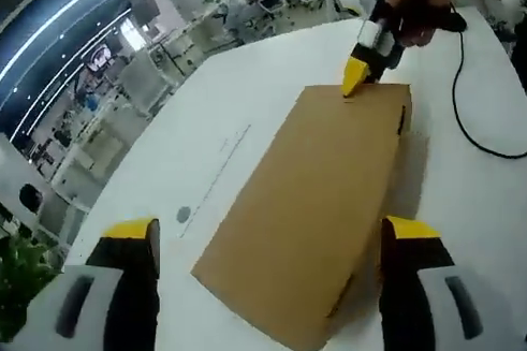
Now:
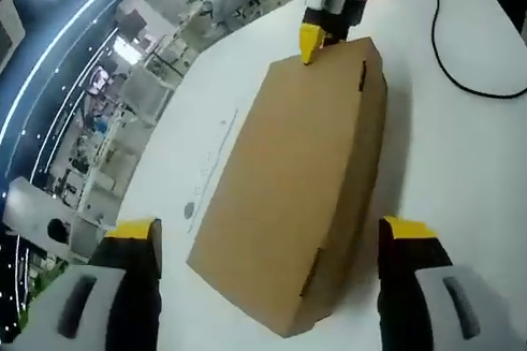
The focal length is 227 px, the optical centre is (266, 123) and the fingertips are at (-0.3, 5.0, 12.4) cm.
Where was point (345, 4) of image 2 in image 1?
[392, 48]
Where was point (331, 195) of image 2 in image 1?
[365, 227]
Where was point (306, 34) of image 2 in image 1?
[352, 69]
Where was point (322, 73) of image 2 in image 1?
[361, 109]
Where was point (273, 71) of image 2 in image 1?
[307, 95]
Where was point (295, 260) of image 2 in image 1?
[322, 285]
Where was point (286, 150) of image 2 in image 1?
[320, 179]
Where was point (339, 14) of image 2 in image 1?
[386, 56]
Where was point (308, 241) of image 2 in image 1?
[338, 270]
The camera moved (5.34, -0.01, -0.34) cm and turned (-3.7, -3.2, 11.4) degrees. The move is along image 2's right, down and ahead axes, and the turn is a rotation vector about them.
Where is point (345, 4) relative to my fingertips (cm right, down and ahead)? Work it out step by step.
Match in image 1: (392, 48)
Lens distortion: too large to triangulate
Depth ≈ 23.6 cm
Right of the camera ≈ 9.5 cm
Down from the camera ≈ -14.3 cm
Offset = (right, down, depth) − fingertips = (9.5, -14.3, 23.6) − (-0.3, 5.0, 12.4) = (9.8, -19.3, 11.2) cm
Would the fingertips close on that exact spot? no
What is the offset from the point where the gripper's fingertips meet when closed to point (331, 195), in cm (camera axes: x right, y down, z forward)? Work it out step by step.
Match in image 1: (365, 227)
Lens distortion: too large to triangulate
Depth ≈ 16.1 cm
Right of the camera ≈ 4.9 cm
Down from the camera ≈ 5.5 cm
Offset = (right, down, depth) − fingertips = (4.9, 5.5, 16.1) − (-0.3, 5.0, 12.4) = (5.2, 0.5, 3.7) cm
Would the fingertips close on that exact spot? no
